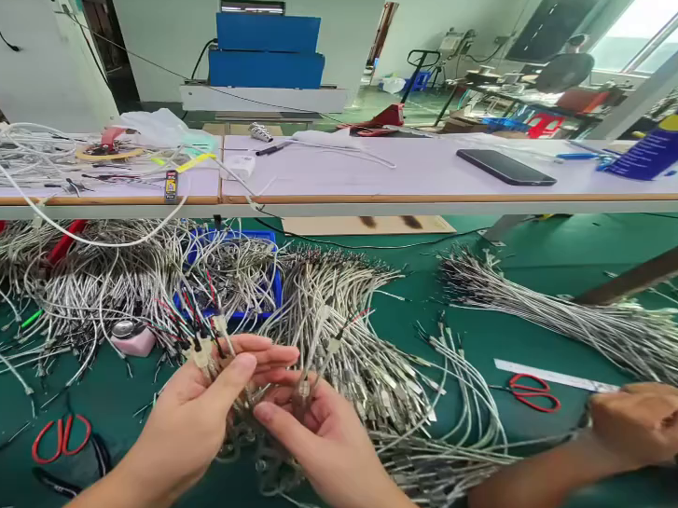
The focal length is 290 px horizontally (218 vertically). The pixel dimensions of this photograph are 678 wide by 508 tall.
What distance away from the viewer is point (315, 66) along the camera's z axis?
2.020 m

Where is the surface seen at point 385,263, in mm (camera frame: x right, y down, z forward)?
(129, 36, 960)

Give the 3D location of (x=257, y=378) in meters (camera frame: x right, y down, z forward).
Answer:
(-0.076, 0.152, 0.270)

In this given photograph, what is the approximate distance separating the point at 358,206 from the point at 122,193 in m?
0.318

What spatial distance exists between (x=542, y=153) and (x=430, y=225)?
1.813ft

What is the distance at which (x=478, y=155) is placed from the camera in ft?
2.001

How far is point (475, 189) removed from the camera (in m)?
0.493

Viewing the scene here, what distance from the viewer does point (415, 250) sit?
1055 millimetres

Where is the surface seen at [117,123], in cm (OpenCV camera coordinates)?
(-30.6, -24.5, 32.7)

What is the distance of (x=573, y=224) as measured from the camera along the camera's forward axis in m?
1.591

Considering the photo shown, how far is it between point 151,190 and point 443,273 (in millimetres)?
865

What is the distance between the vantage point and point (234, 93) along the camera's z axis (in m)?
1.986

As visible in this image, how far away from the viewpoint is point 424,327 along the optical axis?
2.689 feet

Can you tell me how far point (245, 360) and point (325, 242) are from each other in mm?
736

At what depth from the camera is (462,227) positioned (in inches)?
48.64

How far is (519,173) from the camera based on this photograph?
56.2 cm
